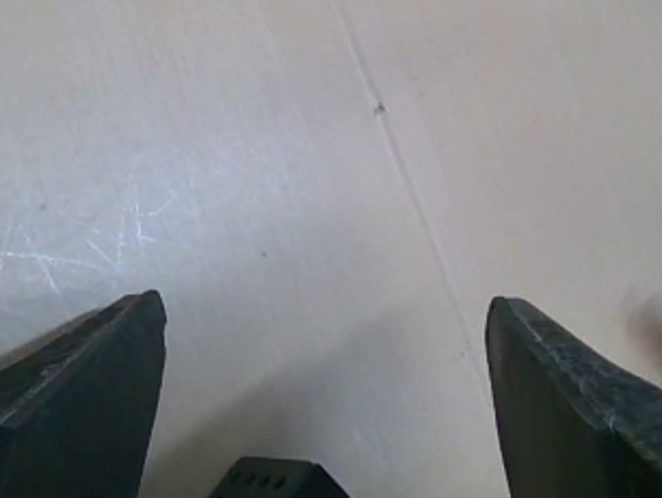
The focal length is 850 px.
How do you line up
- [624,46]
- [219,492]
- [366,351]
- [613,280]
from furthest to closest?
[624,46] → [613,280] → [366,351] → [219,492]

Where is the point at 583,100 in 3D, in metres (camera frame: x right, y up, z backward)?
(0.073, 0.043, -0.241)

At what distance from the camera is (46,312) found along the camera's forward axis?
0.474 feet

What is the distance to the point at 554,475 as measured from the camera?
10.3 cm

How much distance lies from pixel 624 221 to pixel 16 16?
0.173 metres

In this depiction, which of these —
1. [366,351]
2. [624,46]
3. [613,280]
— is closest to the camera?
[366,351]

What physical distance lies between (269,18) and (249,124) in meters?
0.025

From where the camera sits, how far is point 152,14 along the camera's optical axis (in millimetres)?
165

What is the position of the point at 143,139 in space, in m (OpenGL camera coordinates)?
(-0.035, 0.021, -0.160)

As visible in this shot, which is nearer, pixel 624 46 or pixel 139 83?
pixel 139 83

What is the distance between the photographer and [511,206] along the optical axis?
216 mm

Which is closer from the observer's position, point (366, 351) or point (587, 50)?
point (366, 351)

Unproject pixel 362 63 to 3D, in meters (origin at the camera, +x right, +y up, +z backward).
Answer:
(0.007, 0.043, -0.195)

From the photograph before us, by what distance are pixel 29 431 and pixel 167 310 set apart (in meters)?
0.062

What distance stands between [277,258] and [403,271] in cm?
3.3

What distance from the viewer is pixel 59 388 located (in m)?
0.105

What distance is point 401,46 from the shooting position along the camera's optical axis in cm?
20.3

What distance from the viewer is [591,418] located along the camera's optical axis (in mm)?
88

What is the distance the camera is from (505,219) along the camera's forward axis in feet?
0.702

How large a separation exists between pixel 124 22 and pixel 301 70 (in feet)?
0.133

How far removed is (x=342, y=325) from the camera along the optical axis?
0.589 ft

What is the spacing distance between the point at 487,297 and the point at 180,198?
3.25 inches

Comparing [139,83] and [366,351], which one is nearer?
[139,83]
